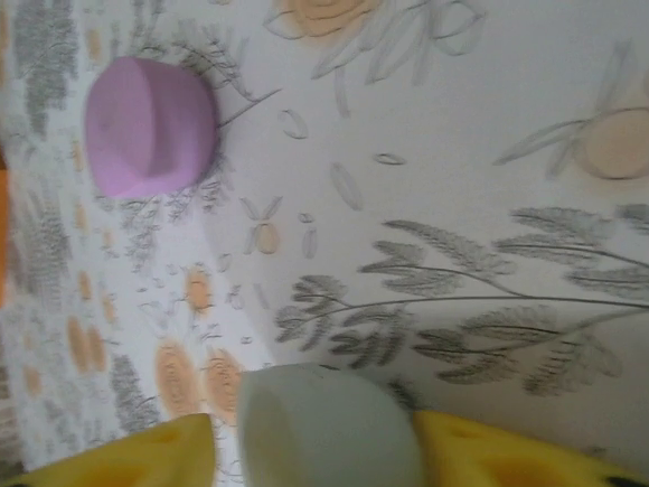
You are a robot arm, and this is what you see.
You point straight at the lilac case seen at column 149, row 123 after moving 4.6 cm left and 5.7 cm up.
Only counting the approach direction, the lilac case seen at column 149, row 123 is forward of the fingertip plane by 6.0 cm.
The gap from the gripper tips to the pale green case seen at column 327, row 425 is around 1.3 cm.
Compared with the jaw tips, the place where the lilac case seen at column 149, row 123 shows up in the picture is higher.
